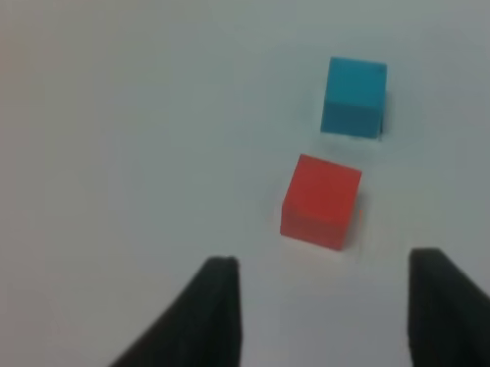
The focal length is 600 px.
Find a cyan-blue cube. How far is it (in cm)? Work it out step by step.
Pixel: (355, 97)
Edges: (350, 135), (360, 60)
Apparent size = sqrt((360 - 350)^2 + (135 - 60)^2) = 76 px
Real size: about 5.3 cm
Distance from the camera = focal length * real size / apparent size = 600 * 5.3 / 76 = 41.8 cm
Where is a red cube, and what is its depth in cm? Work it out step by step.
Pixel: (322, 200)
Edges: (309, 242), (331, 161)
Apparent size = sqrt((331 - 309)^2 + (242 - 161)^2) = 84 px
Real size: about 5.2 cm
Distance from the camera = focal length * real size / apparent size = 600 * 5.2 / 84 = 37.1 cm
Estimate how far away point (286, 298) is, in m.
0.357
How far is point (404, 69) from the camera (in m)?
0.474
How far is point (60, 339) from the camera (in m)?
0.334
